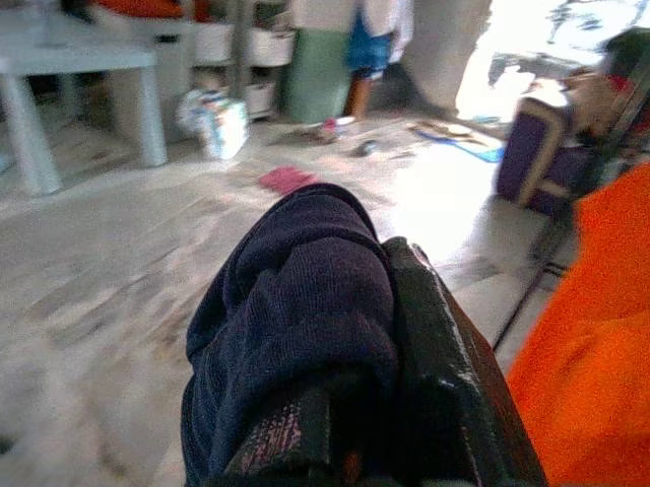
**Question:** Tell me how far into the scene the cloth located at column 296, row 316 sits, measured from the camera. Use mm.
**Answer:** 62 mm

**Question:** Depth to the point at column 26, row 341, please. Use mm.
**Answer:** 941 mm

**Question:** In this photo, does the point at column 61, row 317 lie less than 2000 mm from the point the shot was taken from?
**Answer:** yes

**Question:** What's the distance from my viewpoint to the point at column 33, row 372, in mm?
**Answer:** 888 mm

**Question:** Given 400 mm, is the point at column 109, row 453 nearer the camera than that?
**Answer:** no

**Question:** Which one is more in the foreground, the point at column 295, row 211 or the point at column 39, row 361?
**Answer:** the point at column 295, row 211

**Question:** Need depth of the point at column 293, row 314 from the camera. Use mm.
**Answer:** 62 mm

